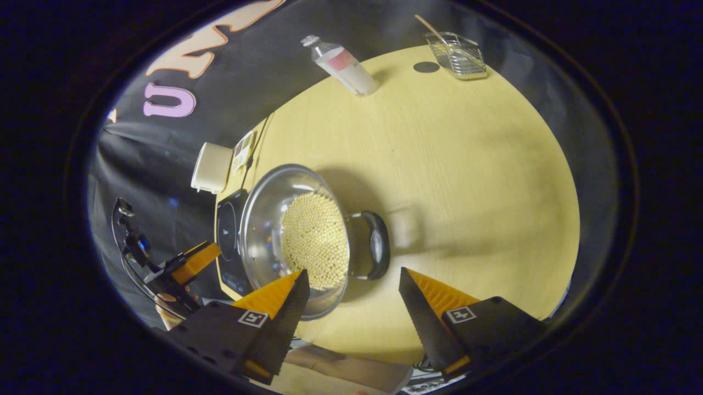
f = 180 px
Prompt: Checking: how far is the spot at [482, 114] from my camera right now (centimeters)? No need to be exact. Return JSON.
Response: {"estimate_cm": 18}

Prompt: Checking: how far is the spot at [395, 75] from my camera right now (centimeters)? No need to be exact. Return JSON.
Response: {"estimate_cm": 27}

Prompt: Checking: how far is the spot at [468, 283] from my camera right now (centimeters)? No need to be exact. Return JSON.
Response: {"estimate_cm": 16}

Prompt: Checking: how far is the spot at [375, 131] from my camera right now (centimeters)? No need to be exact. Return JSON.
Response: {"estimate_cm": 27}

